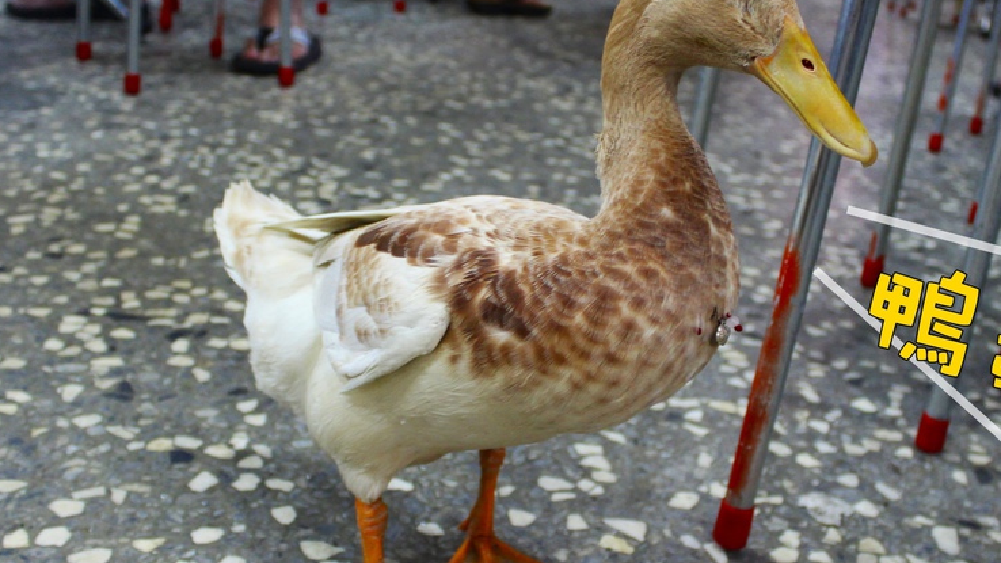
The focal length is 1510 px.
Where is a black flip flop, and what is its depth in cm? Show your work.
Position in the image: (273, 67)
Edges: (231, 63), (320, 45)
Span in the image = sqrt((320 - 231)^2 + (63 - 45)^2) = 91 px
Real span ≈ 12.9 cm
Depth = focal length * real span / span in the image = 1510 * 12.9 / 91 = 214.1 cm
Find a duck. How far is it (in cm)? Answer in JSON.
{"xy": [525, 288], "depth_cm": 84.1}
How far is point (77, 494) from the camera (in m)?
1.040
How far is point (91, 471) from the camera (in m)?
1.068
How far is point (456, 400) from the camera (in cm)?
85.2
